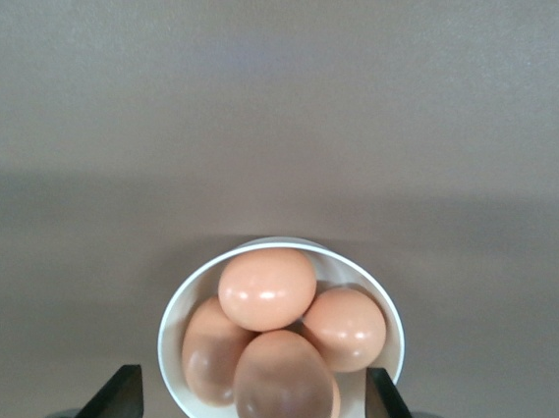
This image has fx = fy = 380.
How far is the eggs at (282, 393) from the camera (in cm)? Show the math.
Real size ≈ 4.4 cm
Edges: (234, 393), (333, 393)
Apparent size = 333 - 234 = 99 px
Depth = focal length * real size / apparent size = 380 * 4.4 / 99 = 16.9 cm
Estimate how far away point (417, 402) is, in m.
0.25
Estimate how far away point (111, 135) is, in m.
0.20
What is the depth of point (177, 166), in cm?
20.1
